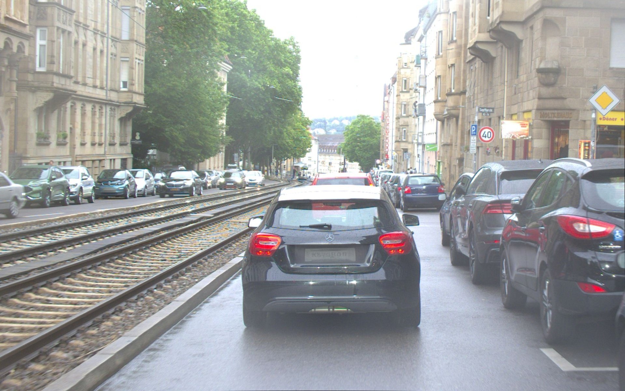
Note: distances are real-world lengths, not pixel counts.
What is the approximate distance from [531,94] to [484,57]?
18168 millimetres

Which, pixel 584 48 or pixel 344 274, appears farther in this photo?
pixel 584 48

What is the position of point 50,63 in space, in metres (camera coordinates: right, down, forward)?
(-13.32, -6.53, 57.12)

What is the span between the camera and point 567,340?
9735 millimetres

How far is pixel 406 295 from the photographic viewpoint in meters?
10.3

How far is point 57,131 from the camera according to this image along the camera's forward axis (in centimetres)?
5978

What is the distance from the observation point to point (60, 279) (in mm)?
15544

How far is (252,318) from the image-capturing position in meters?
10.4

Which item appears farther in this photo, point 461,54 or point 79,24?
point 461,54

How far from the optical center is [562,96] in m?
39.7

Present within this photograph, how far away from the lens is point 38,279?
1594 centimetres

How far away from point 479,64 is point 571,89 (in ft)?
87.3

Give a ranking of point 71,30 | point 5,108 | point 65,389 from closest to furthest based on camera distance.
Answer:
point 65,389 < point 5,108 < point 71,30

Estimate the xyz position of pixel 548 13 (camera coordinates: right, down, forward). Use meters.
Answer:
(8.61, -6.37, 40.32)

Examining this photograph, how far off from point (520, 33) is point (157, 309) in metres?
34.1

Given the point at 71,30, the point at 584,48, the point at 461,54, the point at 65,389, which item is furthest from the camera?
the point at 461,54

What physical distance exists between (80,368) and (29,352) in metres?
0.67

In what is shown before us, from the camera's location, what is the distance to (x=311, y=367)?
10247 millimetres

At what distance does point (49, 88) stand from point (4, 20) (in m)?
8.78

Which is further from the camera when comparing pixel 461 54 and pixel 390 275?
pixel 461 54

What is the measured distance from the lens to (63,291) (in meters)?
14.5

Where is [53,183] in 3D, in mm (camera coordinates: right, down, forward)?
(-9873, -288, 42811)

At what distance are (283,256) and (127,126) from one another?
6797cm
